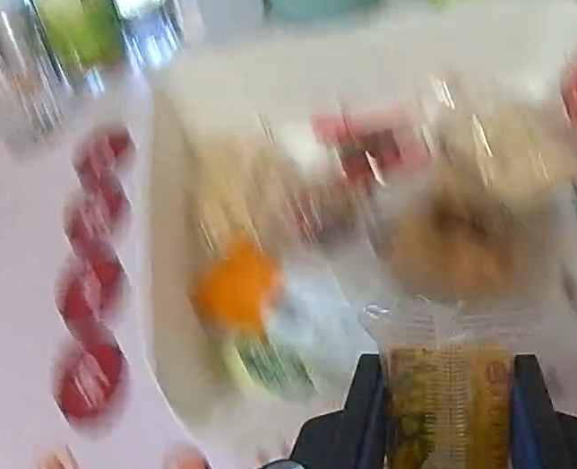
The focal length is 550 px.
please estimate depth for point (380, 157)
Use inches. Point (380, 157) sits about 14.0 inches away.
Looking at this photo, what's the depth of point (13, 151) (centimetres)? 49.9 centimetres.
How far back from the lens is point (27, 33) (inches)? It's 19.0 inches away.
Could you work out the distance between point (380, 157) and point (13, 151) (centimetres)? Roughly 37.0 centimetres in a straight line.
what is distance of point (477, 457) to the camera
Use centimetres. Estimated at 11.4 centimetres.
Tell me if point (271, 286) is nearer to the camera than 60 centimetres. yes
